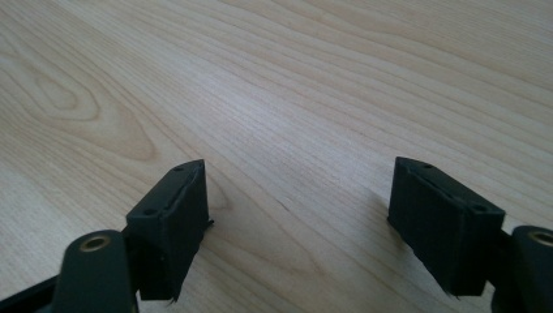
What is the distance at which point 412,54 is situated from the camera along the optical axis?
0.148 metres

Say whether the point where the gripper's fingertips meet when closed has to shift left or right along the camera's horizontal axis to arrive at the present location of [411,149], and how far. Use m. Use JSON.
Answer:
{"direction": "right", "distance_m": 0.049}

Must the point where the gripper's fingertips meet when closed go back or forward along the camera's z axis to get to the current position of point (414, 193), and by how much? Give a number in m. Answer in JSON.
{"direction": "back", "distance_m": 0.035}

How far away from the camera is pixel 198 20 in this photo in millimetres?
161

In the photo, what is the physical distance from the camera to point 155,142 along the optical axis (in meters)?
0.122

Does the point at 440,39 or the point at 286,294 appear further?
the point at 440,39

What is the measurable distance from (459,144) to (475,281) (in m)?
0.075

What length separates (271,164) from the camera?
0.117 meters

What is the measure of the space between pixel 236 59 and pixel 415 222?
11.3cm

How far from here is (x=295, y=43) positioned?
15.1 centimetres

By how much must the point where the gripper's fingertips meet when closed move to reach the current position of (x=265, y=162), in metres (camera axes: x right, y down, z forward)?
(-0.013, -0.004, 0.005)

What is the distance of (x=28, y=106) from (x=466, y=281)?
180 millimetres

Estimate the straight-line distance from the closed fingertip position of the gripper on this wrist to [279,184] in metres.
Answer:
0.009

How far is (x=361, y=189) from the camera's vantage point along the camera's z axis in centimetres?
11.2

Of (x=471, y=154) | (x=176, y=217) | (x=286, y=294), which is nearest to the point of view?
(x=176, y=217)

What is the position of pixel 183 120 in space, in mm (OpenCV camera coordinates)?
(-42, -16, 127)

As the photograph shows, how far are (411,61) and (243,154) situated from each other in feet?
0.327

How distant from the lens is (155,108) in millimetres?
130

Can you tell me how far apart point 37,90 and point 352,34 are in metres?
0.162

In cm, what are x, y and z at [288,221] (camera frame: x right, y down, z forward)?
(0.5, 2.4, 10.6)

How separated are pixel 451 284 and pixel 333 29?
0.448 ft

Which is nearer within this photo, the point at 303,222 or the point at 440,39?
the point at 303,222

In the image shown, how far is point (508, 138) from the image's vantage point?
4.85 inches

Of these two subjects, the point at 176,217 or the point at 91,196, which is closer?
the point at 176,217

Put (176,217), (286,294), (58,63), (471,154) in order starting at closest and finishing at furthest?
(176,217) → (286,294) → (471,154) → (58,63)

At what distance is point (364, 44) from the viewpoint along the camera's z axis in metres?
0.151

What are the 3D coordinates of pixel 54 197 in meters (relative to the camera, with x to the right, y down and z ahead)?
(-0.086, 0.016, 0.110)
